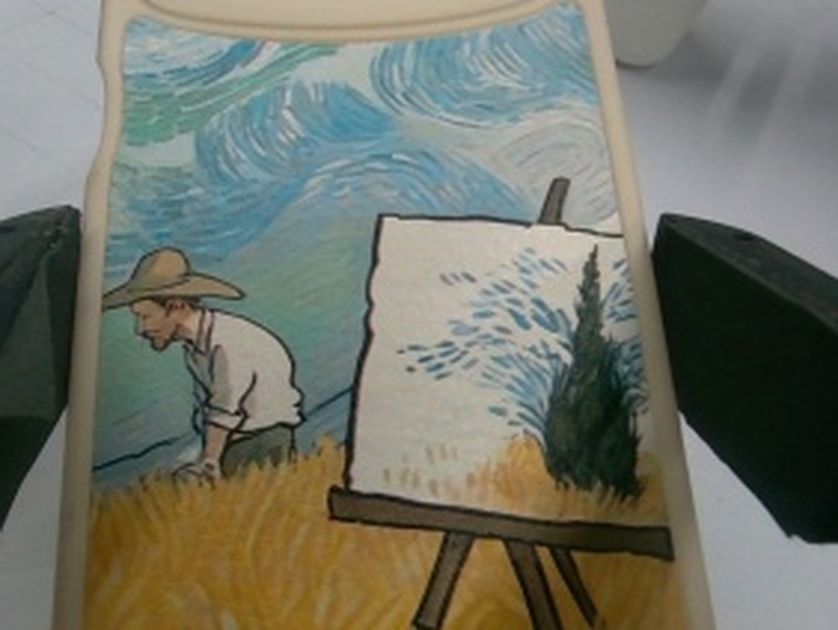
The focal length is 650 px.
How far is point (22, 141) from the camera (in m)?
0.216
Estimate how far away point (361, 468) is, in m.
0.079
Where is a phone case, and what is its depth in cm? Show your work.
Location: (372, 444)
Edges: (81, 283), (652, 283)
Size in pixels = 652 - 81 = 571 px
Physical size ~ 7.7 cm
Depth = focal length * physical size / size in pixels = 650 * 7.7 / 571 = 8.8 cm
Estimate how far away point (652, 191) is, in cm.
25.3
